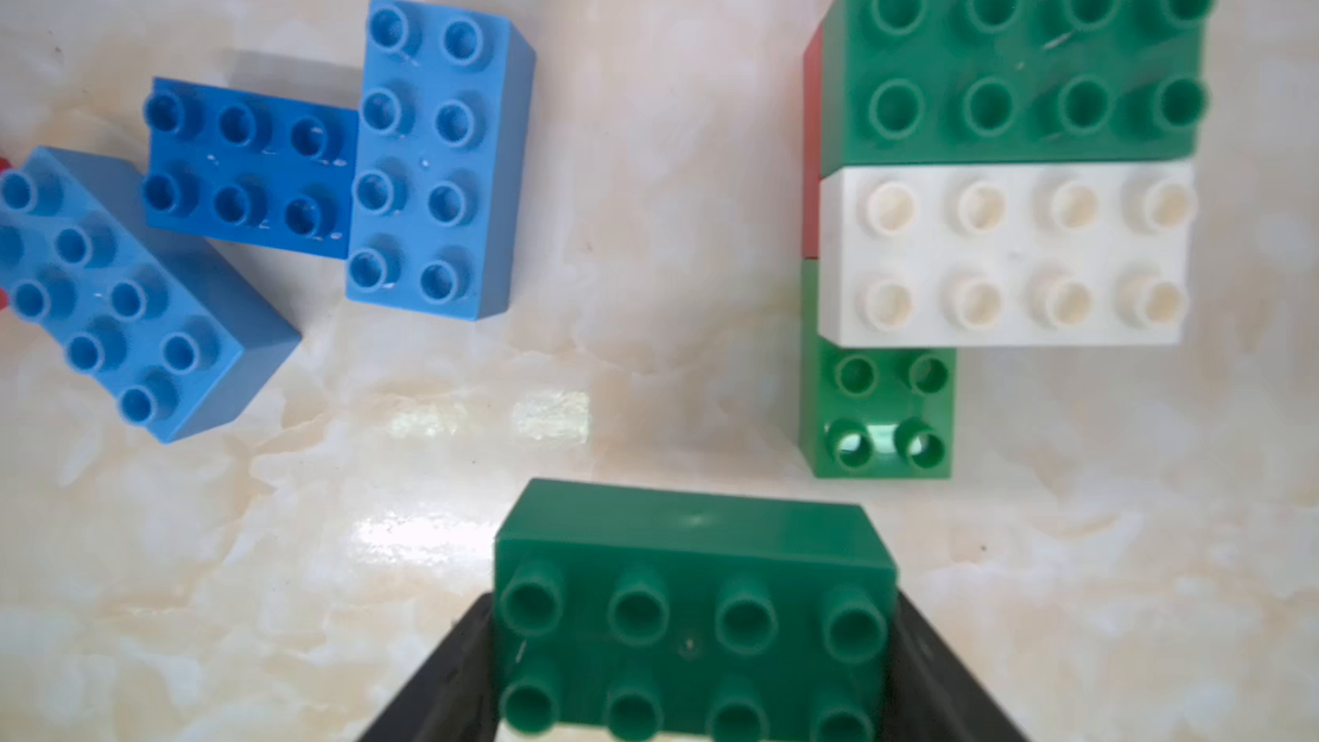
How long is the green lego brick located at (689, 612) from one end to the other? It's 2.3 in long.
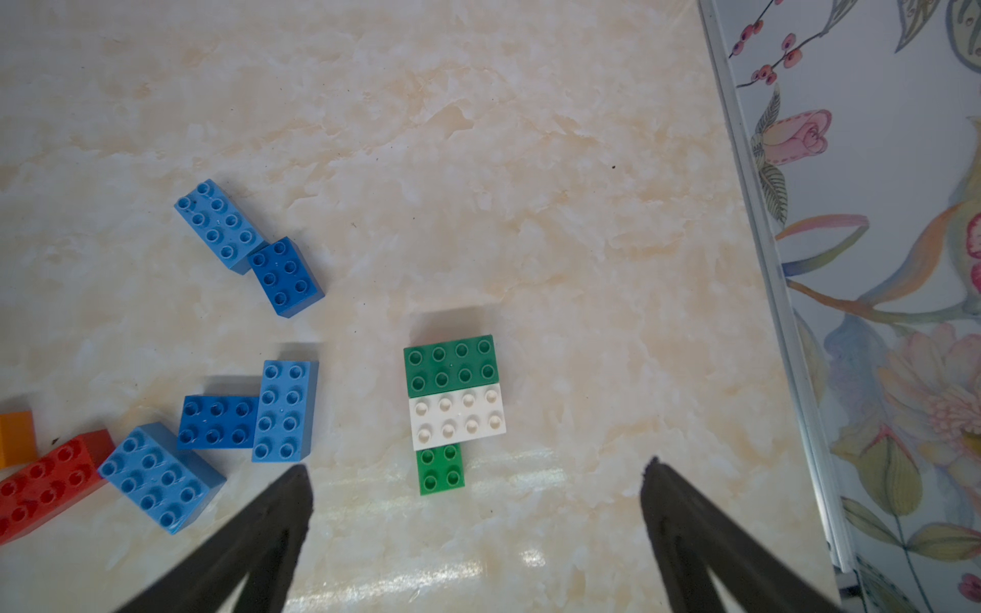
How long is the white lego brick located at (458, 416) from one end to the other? It's 2.5 in long.
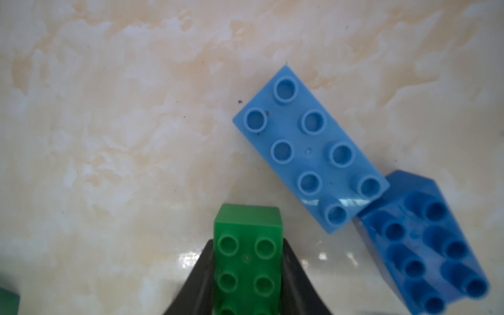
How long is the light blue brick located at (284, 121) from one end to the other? It's 2.4 in long.
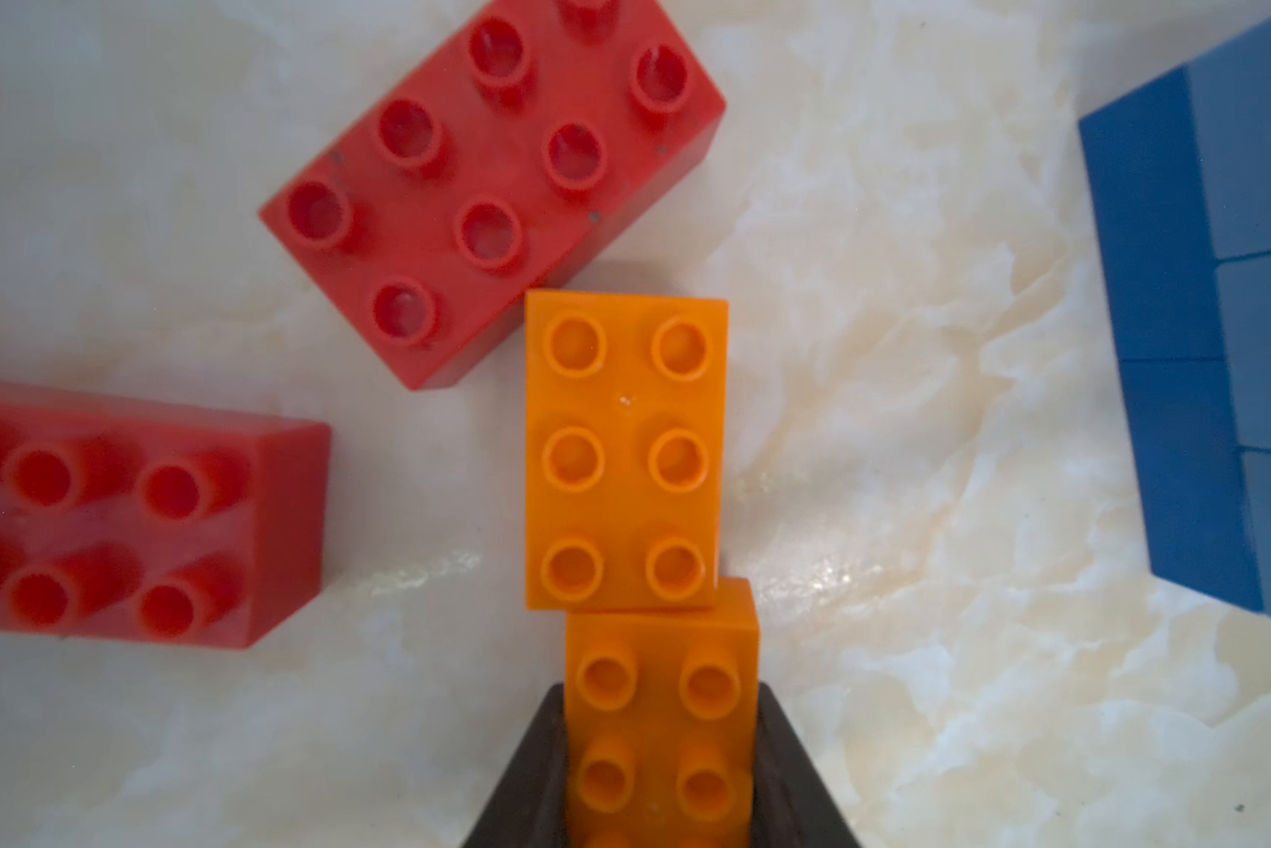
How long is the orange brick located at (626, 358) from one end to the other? It's 1.7 in long.
